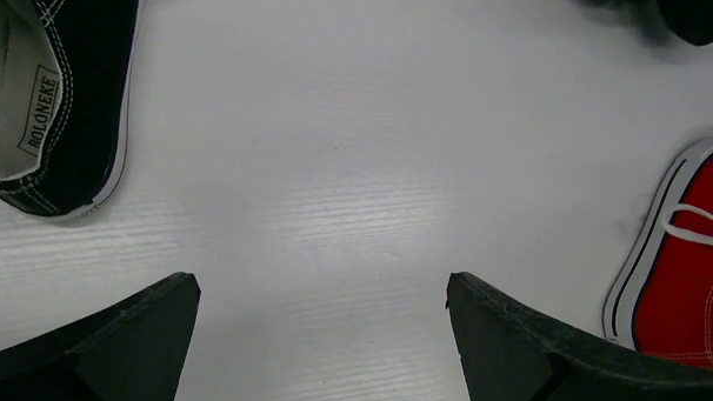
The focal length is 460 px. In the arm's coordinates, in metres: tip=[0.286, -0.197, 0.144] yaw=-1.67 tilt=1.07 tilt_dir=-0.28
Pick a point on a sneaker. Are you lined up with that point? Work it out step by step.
Sneaker: at (659, 303)
Where the gripper would land if lowered straight down: (258, 290)
Error right in the picture ≈ 0.285 m
Error up in the picture ≈ -0.010 m
Picture right, in the arm's axes = (cos(yaw), sin(yaw)) = (cos(-1.67), sin(-1.67)) = (-0.099, -0.995)
Picture up, in the arm's axes = (-sin(yaw), cos(yaw)) = (0.995, -0.099)
Move = error right × picture right + error up × picture up = 0.285 × (-0.099, -0.995) + (-0.010) × (0.995, -0.099) = (-0.038, -0.283) m
Target = tip + move = (0.286, -0.197) + (-0.038, -0.283) = (0.248, -0.480) m
Length of the move = √((-0.038)² + (-0.283)²) = 0.286 m
Lined up (within 0.02 m)? 0.286 ≥ 0.02, so no
